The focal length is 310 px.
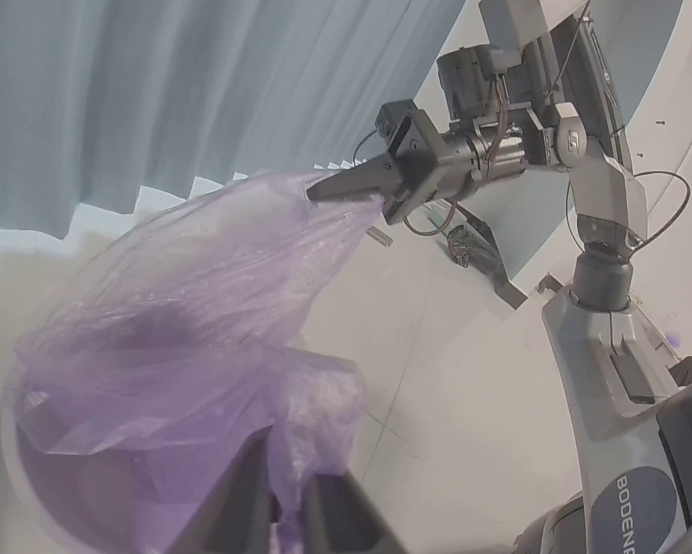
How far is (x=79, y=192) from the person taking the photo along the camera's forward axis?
501 mm

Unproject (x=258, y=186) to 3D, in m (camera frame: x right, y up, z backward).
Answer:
(-0.058, 0.062, -0.202)

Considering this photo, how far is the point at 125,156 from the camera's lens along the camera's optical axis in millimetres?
509

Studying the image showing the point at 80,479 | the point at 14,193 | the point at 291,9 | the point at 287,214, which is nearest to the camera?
the point at 287,214

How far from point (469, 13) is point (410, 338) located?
228.5 cm

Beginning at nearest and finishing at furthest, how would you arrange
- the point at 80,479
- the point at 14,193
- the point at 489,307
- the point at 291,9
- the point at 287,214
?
the point at 287,214, the point at 80,479, the point at 14,193, the point at 291,9, the point at 489,307

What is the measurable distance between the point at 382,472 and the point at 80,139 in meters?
0.831

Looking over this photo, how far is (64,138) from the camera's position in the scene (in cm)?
34.3

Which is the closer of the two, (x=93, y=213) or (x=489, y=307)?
(x=93, y=213)

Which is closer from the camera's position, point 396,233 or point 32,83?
point 32,83

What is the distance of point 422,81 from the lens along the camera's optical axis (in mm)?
2053

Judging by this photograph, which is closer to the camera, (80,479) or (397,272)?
(80,479)

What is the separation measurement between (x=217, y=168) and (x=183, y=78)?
340 millimetres

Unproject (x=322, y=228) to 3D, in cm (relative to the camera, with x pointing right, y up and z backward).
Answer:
(-1.6, 3.3, -21.3)

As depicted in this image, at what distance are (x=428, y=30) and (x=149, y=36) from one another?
1.724 metres

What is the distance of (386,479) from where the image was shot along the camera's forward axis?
1.555 feet

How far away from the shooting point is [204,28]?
0.504 meters

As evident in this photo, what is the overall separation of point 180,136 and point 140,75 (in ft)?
0.743

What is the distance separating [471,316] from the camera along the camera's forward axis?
1163 millimetres

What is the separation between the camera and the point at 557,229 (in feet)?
4.342

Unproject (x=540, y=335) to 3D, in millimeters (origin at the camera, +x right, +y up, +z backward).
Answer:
(964, -282, -1445)

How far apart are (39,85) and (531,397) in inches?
55.68

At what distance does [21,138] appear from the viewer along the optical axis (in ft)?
0.978
